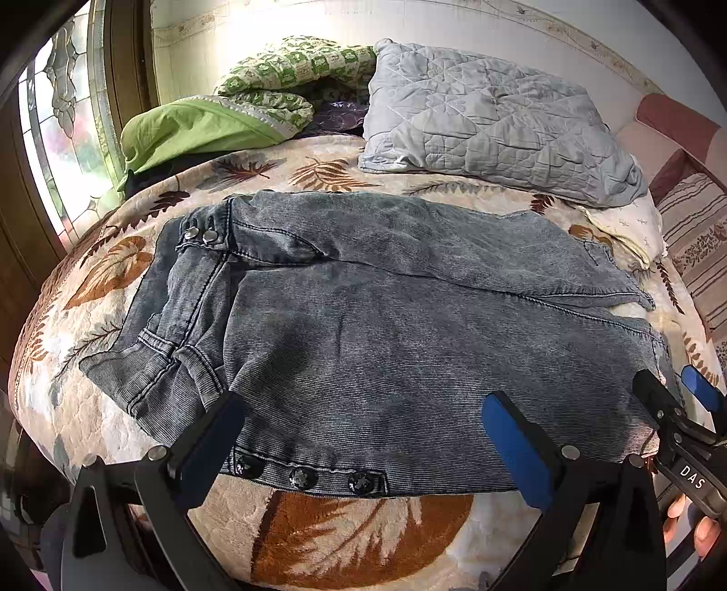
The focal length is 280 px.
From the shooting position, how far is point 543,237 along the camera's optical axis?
0.938ft

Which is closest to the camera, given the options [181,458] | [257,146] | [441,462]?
[181,458]

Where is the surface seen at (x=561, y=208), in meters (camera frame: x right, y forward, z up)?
(0.392, 0.417, 0.204)

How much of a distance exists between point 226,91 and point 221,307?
1.646 feet

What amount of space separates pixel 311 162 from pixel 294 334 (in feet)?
1.31

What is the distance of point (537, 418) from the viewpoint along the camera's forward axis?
0.16 m

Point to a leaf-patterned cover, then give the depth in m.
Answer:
(346, 537), 0.123 m

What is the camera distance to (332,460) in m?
0.14

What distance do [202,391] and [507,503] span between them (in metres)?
0.20

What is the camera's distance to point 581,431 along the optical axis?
0.15 m

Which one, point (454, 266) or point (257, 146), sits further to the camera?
point (257, 146)

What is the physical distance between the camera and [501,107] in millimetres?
367

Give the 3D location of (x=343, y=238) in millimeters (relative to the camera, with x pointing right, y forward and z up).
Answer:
(-16, 225, 61)

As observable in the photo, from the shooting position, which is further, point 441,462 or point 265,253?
point 265,253

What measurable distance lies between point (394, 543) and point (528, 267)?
0.932 ft

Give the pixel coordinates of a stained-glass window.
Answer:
(59, 118)

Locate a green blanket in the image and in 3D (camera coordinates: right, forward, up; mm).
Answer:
[214,123], at (-278, 378, 355)

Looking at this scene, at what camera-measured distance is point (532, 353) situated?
0.633ft

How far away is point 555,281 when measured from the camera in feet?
0.74

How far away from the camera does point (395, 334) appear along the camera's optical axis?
0.20 m
